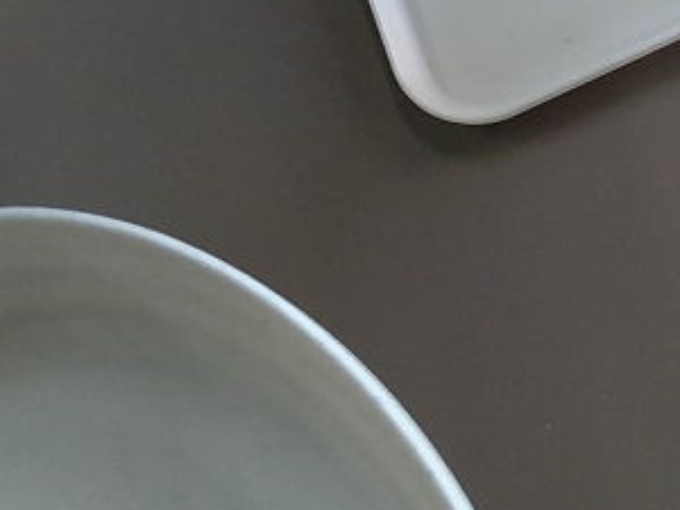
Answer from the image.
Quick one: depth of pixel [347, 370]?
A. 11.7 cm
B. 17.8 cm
B
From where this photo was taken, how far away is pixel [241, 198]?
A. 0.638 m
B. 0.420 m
B
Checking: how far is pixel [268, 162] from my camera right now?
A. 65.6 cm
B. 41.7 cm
B
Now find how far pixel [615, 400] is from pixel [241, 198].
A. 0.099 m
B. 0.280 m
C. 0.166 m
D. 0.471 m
C
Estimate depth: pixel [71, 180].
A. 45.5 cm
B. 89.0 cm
A
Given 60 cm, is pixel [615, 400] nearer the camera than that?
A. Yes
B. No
A
